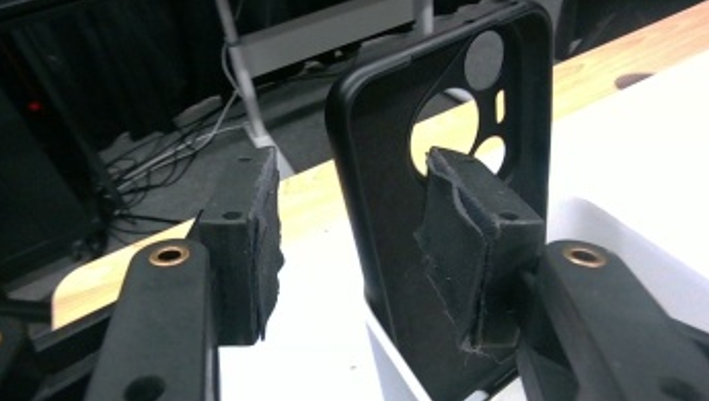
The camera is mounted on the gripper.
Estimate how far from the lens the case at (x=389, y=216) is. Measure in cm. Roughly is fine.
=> about 13 cm
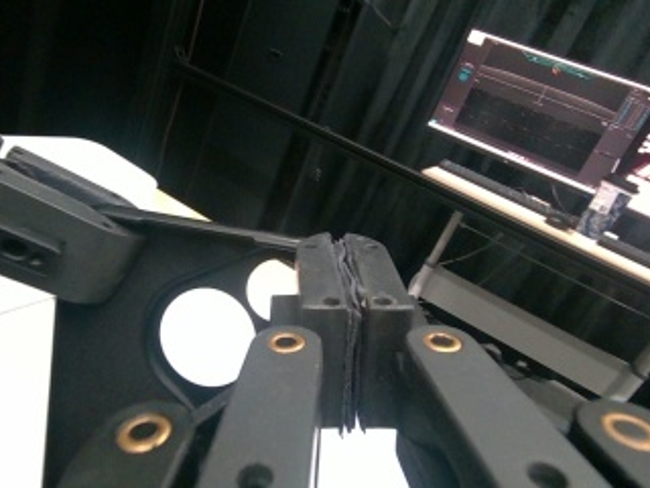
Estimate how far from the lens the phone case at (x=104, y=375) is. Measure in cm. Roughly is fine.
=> about 12 cm
